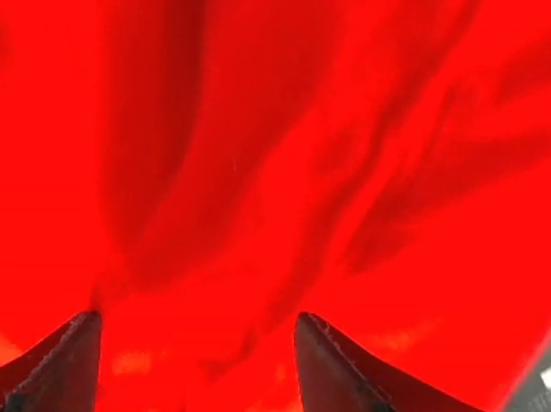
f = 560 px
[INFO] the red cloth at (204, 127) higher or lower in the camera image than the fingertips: higher
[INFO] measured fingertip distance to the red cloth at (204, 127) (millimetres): 52
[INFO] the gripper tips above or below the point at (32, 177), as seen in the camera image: below
